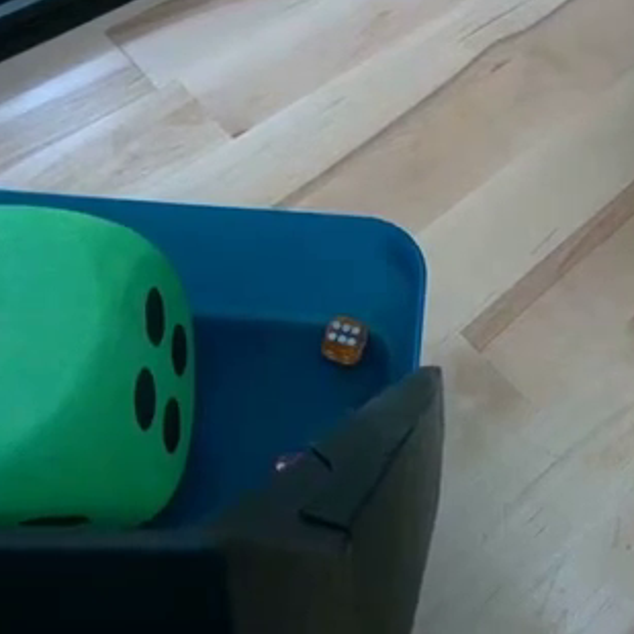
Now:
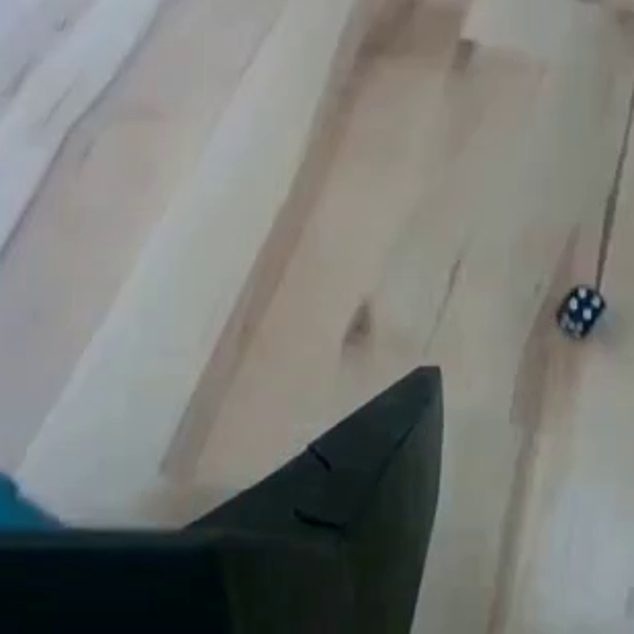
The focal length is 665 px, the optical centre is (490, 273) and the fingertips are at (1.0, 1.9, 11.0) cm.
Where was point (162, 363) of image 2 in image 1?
[493, 255]
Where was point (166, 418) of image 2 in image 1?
[481, 296]
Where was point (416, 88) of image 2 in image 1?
out of view
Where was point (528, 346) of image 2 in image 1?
out of view
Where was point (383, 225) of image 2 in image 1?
out of view
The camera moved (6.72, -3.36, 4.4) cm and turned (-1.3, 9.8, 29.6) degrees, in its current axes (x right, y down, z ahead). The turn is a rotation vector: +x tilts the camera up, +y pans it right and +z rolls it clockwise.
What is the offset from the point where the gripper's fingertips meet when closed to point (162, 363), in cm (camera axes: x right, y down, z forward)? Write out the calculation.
Match in image 1: (493, 255)
Lens distortion: small
With the camera's turn undone = (493, 255) rotated by (1.3, -9.8, -29.6) degrees = (370, 270)
Disparity in x = 370 - 162 = 208 px
Pixels from centre = 370 - 490 = -120 px
Depth = (focal length * move right - pixels from centre * move ahead) / disparity = (665 * 6.72 - (-120) * 4.4) / 208 = (4468.8 - (-528)) / 208 = 4996.8 / 208 = 24.0 cm
Right of the camera = (x - centre x) * depth / focal length = (162 - 490) * 24.0 / 665 = -11.8 cm
Down from the camera = (y - centre y) * depth / focal length = (363 - 273) * 24.0 / 665 = 3.2 cm
Offset = (right, down, depth) - fingertips = (-11.8, 3.2, 24.0) - (1.0, 1.9, 11.0) = (-12.8, 1.3, 13.0) cm
Between the fingers? no
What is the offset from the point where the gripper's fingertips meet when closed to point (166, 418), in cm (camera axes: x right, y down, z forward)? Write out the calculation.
Match in image 1: (481, 296)
Lens distortion: small
With the camera's turn undone = (481, 296) rotated by (1.3, -9.8, -29.6) degrees = (380, 312)
Disparity in x = 380 - 166 = 214 px
Pixels from centre = 380 - 490 = -110 px
Depth = (focal length * move right - pixels from centre * move ahead) / disparity = (665 * 6.72 - (-110) * 4.4) / 214 = (4468.8 - (-484)) / 214 = 4952.8 / 214 = 23.1 cm
Right of the camera = (x - centre x) * depth / focal length = (166 - 490) * 23.1 / 665 = -11.3 cm
Down from the camera = (y - centre y) * depth / focal length = (418 - 273) * 23.1 / 665 = 5.0 cm
Offset = (right, down, depth) - fingertips = (-11.3, 5.0, 23.1) - (1.0, 1.9, 11.0) = (-12.3, 3.1, 12.1) cm
Between the fingers? no
